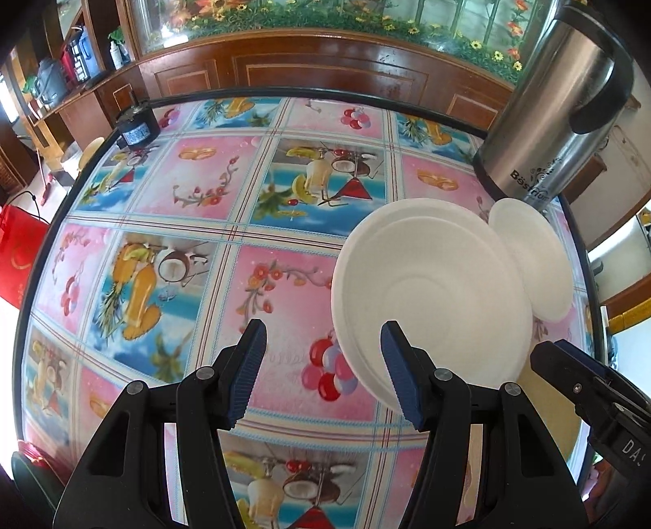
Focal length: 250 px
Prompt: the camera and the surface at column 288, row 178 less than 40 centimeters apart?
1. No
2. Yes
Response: 2

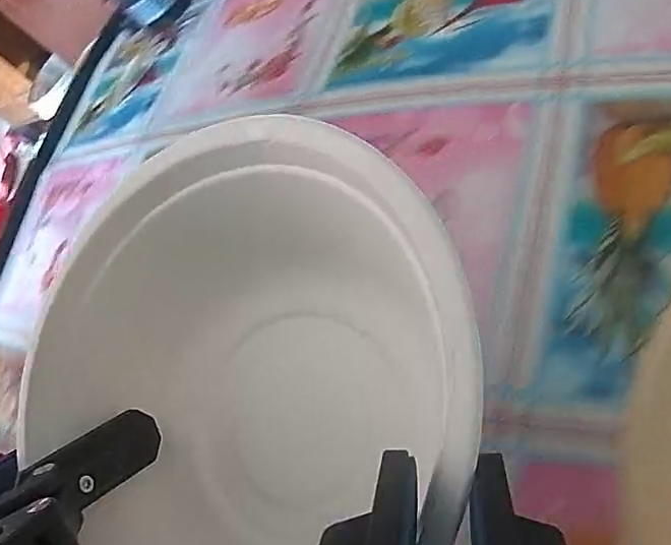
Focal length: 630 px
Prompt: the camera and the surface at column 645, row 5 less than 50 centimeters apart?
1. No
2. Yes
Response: 2

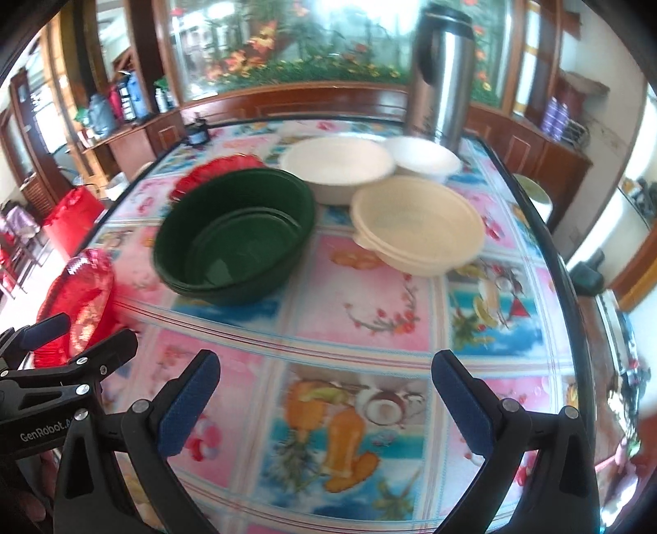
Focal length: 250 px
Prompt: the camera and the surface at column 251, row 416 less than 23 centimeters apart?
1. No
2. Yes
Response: 2

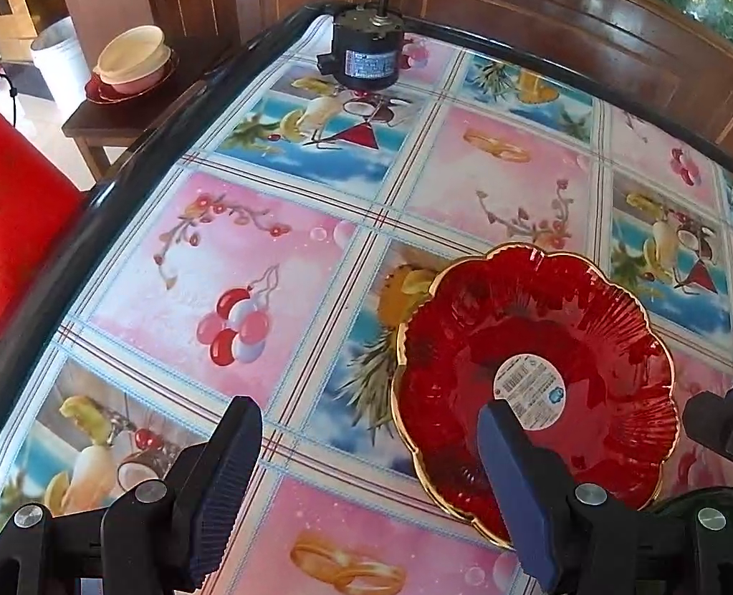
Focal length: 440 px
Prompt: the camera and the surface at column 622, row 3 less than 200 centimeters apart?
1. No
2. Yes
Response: 2

